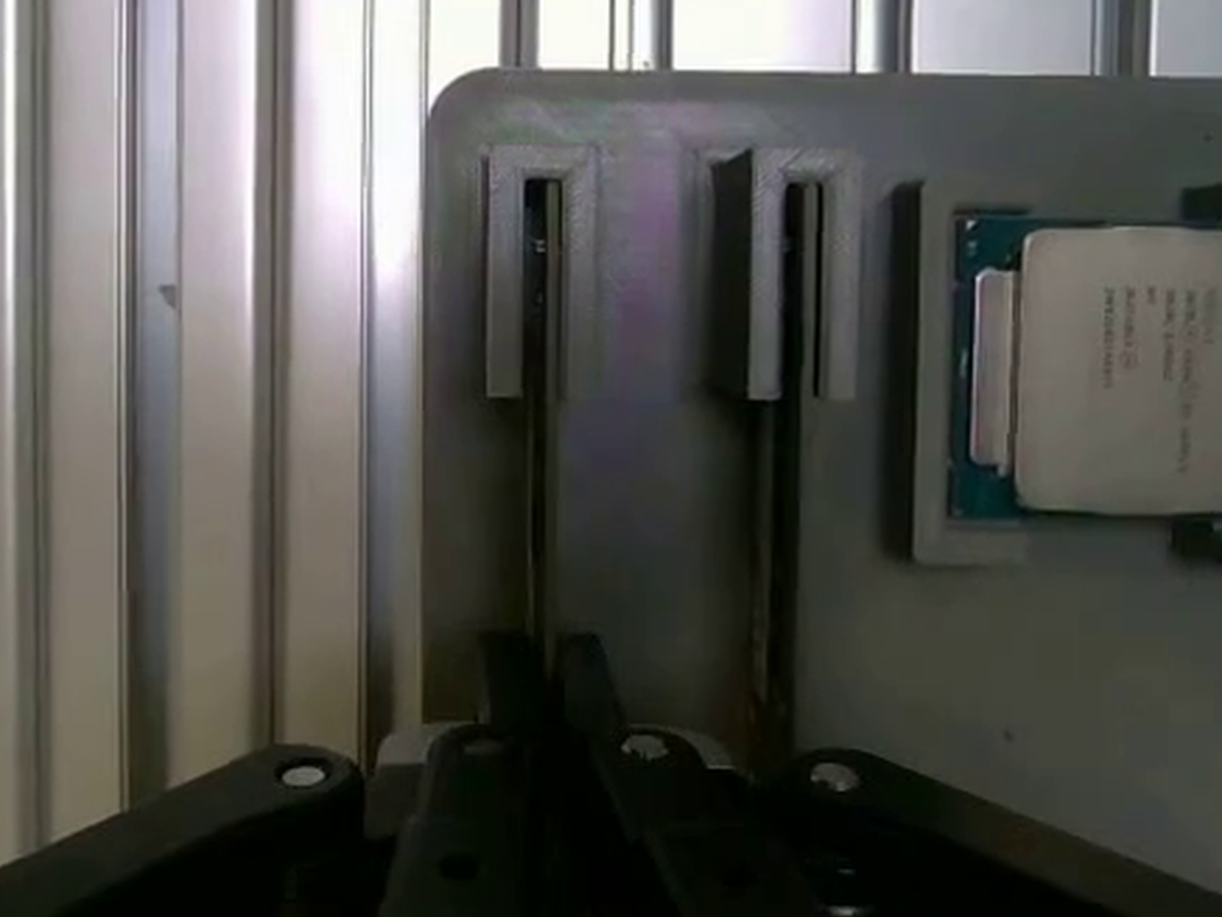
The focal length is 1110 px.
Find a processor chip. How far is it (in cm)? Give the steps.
Location: (1145, 322)
Edges: (1140, 511), (1148, 226)
Size in the image = sqrt((1148 - 1140)^2 + (511 - 226)^2) = 285 px
Real size: about 4.2 cm
Depth = focal length * real size / size in the image = 1110 * 4.2 / 285 = 16.4 cm
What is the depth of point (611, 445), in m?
0.17
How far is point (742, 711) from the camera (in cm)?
17.4
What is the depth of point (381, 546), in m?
0.19
